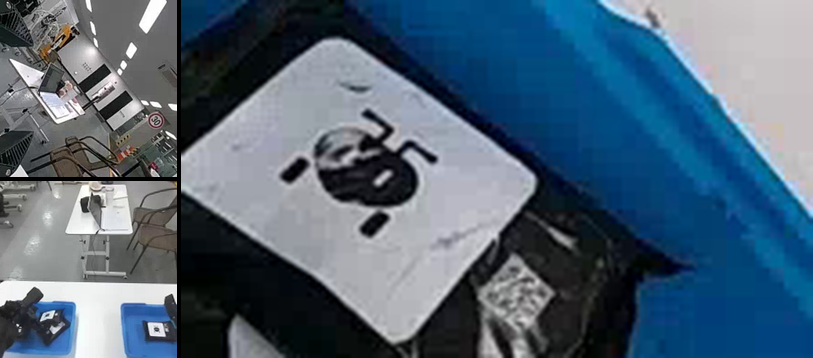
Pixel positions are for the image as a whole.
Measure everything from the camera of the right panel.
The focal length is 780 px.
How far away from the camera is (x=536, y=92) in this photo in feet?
0.65

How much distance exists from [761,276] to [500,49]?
8.6 cm

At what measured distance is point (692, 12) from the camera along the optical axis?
0.27 metres

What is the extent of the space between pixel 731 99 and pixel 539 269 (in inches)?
4.73

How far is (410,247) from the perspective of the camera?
178 mm

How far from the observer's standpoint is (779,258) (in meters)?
0.19

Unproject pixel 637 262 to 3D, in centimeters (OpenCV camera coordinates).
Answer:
(3.7, 2.1, 19.9)

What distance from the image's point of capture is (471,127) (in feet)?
0.65

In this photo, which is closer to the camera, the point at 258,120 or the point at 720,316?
the point at 258,120

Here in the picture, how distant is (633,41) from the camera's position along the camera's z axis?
0.574 feet

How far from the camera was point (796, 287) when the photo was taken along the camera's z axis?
18.7 centimetres

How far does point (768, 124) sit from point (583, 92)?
0.11 m

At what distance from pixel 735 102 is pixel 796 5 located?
1.91 inches

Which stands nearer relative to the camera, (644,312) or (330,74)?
(330,74)

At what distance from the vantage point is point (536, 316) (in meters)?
0.18

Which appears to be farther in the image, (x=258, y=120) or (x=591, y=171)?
(x=591, y=171)

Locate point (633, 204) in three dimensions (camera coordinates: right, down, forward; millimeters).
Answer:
(37, 7, 206)

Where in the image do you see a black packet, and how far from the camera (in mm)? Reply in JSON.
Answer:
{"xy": [356, 182], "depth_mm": 181}
